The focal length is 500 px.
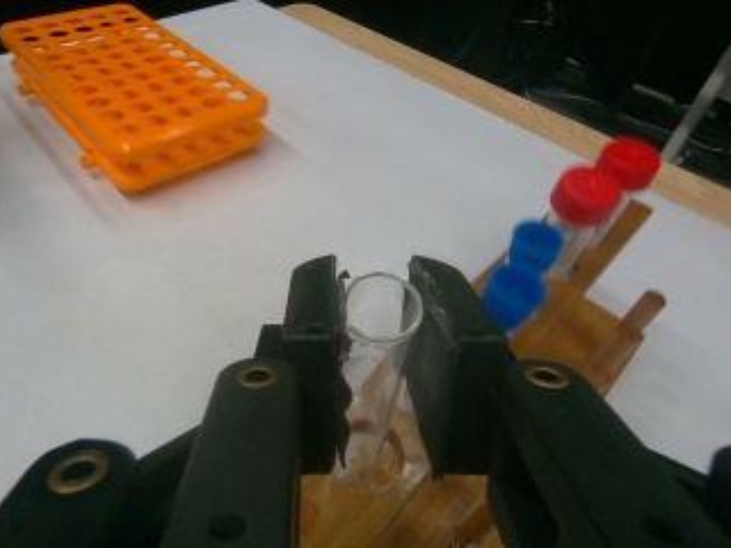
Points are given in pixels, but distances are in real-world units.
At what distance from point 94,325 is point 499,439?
0.833 ft

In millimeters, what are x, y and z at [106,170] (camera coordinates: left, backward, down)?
(183, -335, -74)

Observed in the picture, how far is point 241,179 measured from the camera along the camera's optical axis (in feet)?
1.217

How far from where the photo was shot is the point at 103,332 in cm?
26.2

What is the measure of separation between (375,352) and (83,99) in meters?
0.353

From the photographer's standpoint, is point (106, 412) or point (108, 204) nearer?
point (106, 412)

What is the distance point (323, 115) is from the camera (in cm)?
45.0

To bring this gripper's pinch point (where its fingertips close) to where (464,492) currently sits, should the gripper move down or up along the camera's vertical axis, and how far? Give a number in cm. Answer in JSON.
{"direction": "down", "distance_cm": 8.6}

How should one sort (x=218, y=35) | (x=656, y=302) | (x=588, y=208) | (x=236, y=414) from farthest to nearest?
(x=218, y=35) → (x=656, y=302) → (x=588, y=208) → (x=236, y=414)

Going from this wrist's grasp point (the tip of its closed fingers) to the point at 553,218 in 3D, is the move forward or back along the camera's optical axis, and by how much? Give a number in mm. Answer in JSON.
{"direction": "forward", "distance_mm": 71}

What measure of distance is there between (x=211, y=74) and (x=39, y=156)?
0.149 m

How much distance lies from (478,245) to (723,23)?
6.446 ft

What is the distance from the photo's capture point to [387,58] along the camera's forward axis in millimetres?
589

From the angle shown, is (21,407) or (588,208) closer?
(588,208)

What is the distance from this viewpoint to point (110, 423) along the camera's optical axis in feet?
0.745

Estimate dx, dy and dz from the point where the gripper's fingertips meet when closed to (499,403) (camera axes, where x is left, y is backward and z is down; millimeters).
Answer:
(-20, 38, 12)

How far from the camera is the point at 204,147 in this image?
0.360 metres

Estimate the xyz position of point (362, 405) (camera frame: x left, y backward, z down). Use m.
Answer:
(0.001, -0.090, 0.024)

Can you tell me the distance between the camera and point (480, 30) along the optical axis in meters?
1.526

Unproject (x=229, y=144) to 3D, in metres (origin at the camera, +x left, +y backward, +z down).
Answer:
(0.104, -0.371, -0.098)

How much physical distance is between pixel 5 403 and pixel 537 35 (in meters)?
1.962

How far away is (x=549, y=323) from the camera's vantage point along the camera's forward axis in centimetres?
19.1

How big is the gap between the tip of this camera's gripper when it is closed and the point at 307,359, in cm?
3.9

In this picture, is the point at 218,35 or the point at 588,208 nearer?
the point at 588,208

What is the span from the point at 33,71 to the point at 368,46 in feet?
1.228

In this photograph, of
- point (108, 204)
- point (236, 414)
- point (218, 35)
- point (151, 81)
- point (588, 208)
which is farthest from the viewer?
point (218, 35)

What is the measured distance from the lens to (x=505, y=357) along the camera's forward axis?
7.7cm
